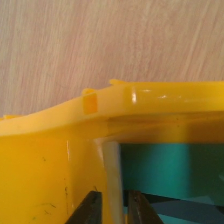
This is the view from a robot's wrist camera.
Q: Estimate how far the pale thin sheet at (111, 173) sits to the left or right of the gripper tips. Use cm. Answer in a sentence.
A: To line the gripper up with the pale thin sheet at (111, 173), it needs to move 0.4cm to the left.
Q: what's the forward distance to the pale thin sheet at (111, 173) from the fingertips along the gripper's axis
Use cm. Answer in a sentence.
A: The remaining forward travel before the fingers are even with the pale thin sheet at (111, 173) is 6.2cm.
